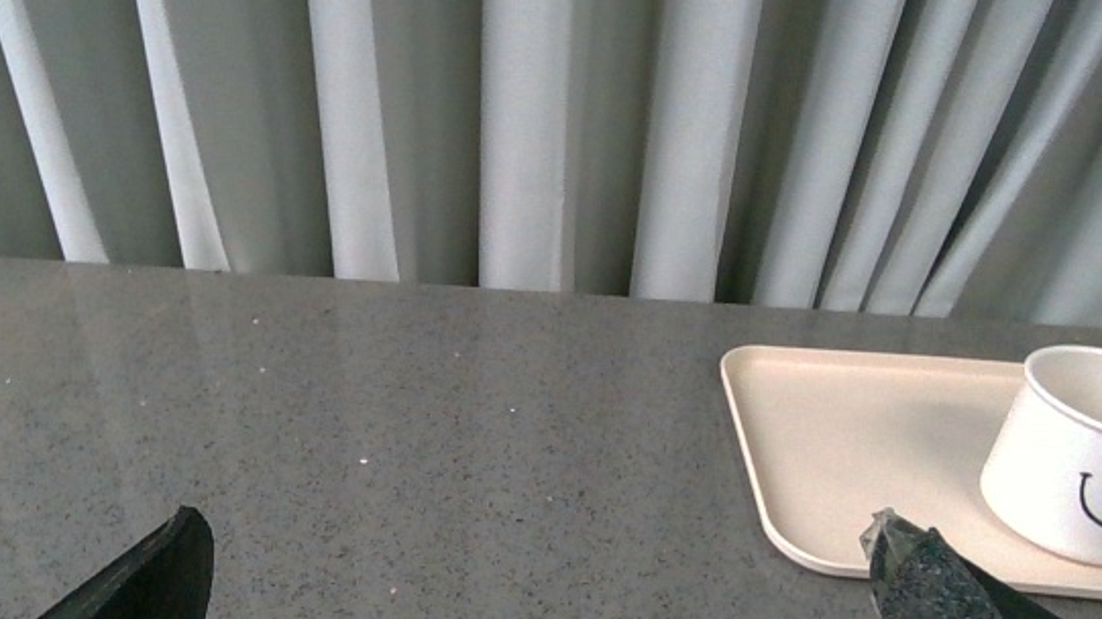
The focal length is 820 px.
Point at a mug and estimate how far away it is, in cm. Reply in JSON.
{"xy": [1048, 473], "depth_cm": 39.4}
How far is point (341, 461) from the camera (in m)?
0.49
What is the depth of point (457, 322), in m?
0.65
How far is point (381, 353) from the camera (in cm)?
60.8
